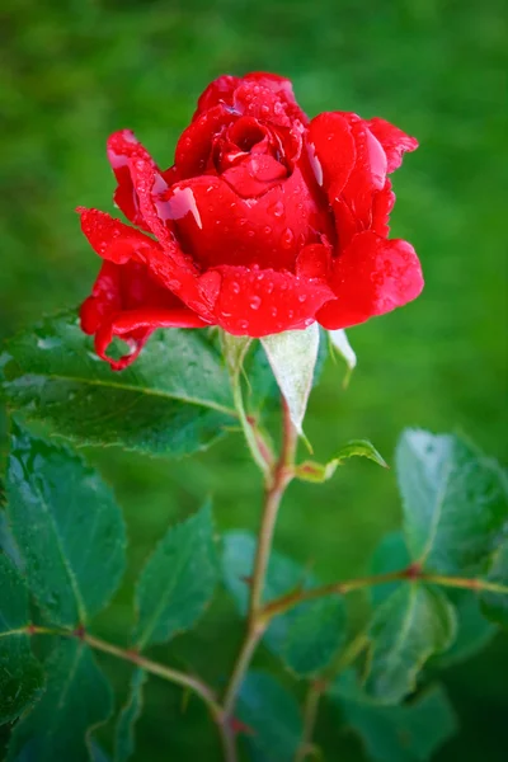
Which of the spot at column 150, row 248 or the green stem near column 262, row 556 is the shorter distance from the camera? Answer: the spot at column 150, row 248
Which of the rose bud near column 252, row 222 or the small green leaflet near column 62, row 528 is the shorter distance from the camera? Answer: the rose bud
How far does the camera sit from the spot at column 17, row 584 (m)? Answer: 0.296 m
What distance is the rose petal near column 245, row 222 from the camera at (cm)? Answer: 25.9 cm
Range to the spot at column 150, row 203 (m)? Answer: 0.259 m
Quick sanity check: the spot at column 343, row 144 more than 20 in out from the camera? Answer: no
